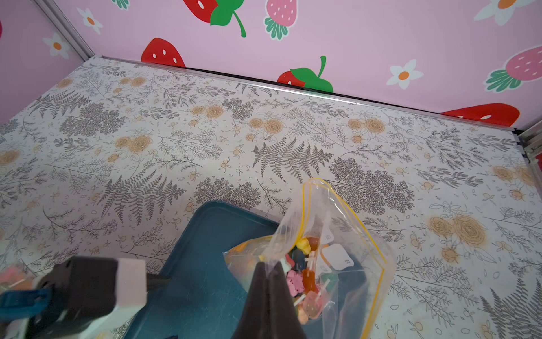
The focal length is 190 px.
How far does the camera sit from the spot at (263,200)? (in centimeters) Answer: 33.2 cm
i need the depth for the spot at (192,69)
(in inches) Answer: 22.9 in
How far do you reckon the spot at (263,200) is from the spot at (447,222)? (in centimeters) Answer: 29.6 cm
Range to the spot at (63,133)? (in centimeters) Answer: 43.9 cm
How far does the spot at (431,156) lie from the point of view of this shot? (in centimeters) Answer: 36.2 cm
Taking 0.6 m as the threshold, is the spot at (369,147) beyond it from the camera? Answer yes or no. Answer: No
